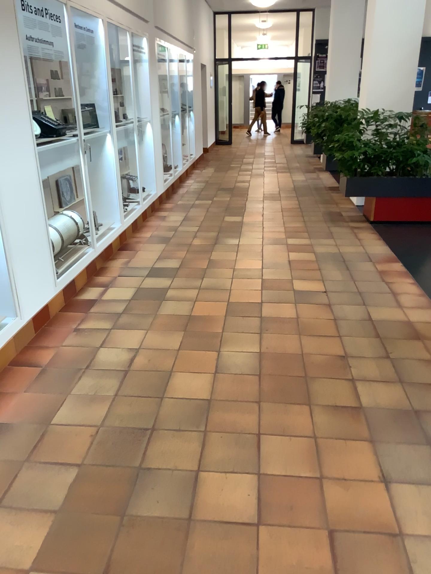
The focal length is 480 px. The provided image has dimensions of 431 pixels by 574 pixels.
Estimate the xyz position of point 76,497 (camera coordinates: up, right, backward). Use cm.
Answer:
(-85, -54, -187)

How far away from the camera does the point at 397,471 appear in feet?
6.47

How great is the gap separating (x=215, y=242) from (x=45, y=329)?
2.21m

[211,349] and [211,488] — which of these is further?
[211,349]

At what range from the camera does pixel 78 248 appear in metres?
3.92

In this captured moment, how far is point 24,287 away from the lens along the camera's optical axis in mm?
3002

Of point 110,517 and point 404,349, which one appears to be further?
point 404,349

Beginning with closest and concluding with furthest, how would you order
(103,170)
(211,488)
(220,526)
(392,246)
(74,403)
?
1. (220,526)
2. (211,488)
3. (74,403)
4. (103,170)
5. (392,246)

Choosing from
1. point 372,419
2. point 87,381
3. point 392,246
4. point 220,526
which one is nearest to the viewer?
point 220,526

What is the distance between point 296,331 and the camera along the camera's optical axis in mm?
3125

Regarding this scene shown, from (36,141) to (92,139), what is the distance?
2.14ft

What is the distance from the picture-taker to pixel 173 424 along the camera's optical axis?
2287 mm

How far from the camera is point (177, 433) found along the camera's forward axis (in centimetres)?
222

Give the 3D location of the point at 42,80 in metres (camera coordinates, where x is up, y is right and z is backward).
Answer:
(1.70, -1.46, -4.04)

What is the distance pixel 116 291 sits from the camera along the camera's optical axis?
3834 millimetres

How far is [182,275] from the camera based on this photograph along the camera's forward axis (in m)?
4.12

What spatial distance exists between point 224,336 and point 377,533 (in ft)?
5.18

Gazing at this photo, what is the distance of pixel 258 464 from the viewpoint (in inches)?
79.5

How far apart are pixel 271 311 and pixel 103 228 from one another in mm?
1904

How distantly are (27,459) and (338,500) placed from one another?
1314 millimetres

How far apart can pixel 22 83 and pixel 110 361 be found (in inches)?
68.9

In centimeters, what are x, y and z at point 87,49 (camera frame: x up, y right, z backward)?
(186, -102, -381)

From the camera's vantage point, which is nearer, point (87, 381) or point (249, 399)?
point (249, 399)
